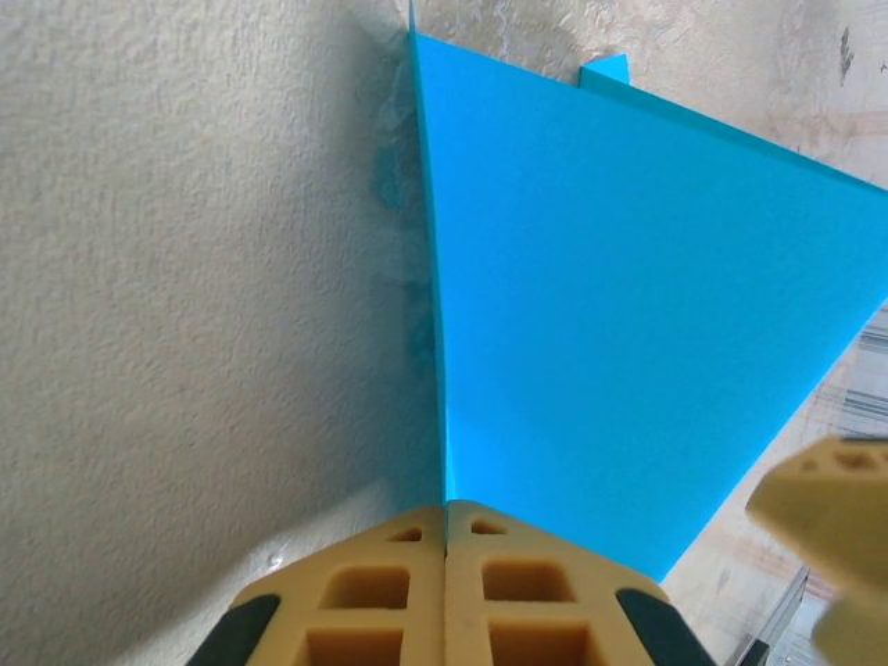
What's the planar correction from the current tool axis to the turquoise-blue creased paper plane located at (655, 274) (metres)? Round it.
In the gripper's frame, pointing the fingers straight at the turquoise-blue creased paper plane located at (655, 274) calls for a shift of 0.04 metres right and 0.03 metres up.
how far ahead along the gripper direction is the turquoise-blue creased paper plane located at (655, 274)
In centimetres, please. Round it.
The turquoise-blue creased paper plane located at (655, 274) is 3 centimetres ahead.
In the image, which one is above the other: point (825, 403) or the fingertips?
Point (825, 403) appears above the fingertips in the image.
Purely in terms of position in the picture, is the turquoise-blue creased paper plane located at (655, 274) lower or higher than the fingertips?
In the picture, the turquoise-blue creased paper plane located at (655, 274) appears higher than the fingertips.
